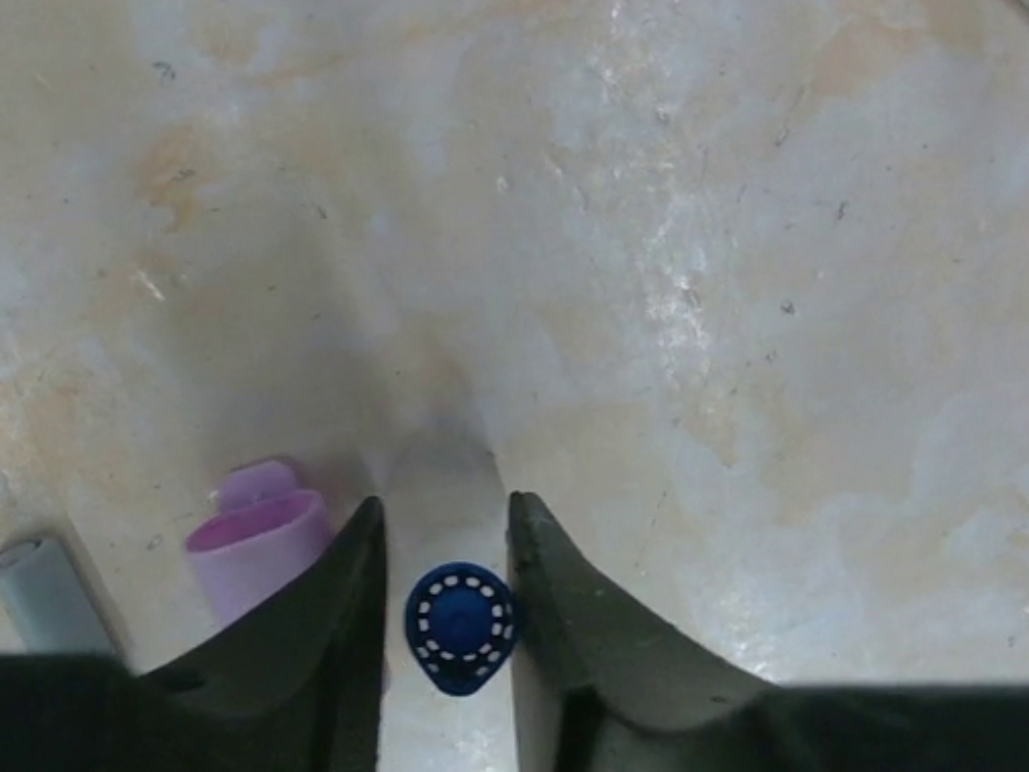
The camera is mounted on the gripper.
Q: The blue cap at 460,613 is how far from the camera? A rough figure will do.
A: Roughly 5 inches from the viewpoint.
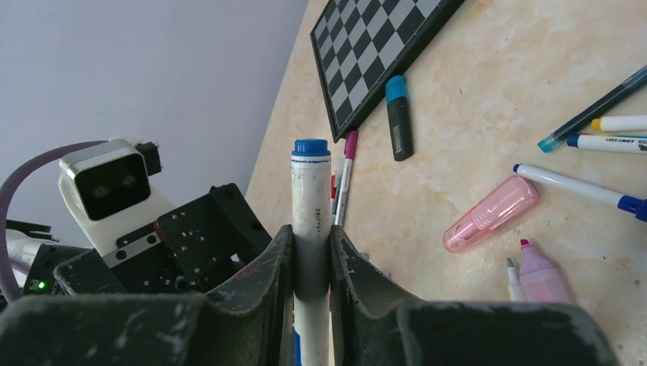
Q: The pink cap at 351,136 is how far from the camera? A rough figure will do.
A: Roughly 18 inches from the viewpoint.
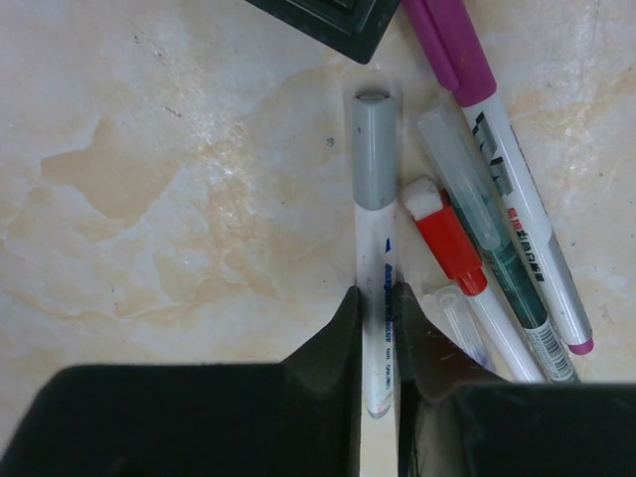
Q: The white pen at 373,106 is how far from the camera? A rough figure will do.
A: Roughly 4 inches from the viewpoint.
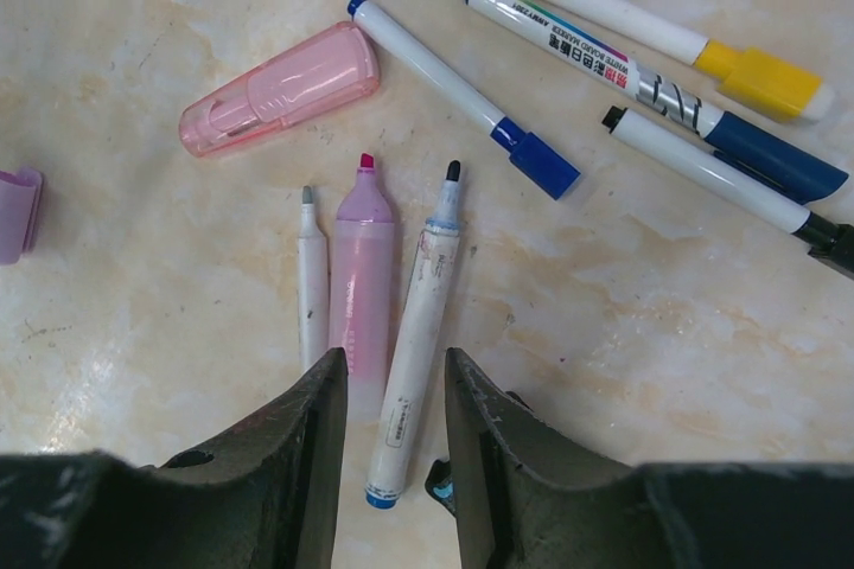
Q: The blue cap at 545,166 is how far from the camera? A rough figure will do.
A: Roughly 7 inches from the viewpoint.
